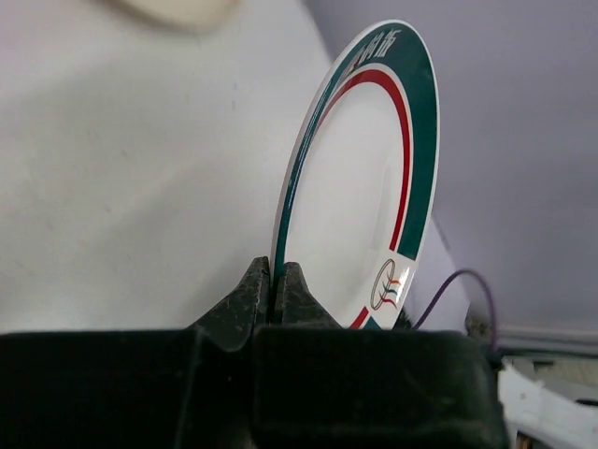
range to the spot at pixel x=530, y=403 (centimetres) ... 38.8
camera range to the spot at pixel x=156, y=317 (centimetres) ... 28.5
depth reading for the spot at pixel x=393, y=356 (centimetres) ... 3.3
the spot at pixel x=234, y=333 distance to camera (centimetres) ... 7.7
viewer distance to the spot at pixel x=507, y=213 (centimetres) ... 56.4
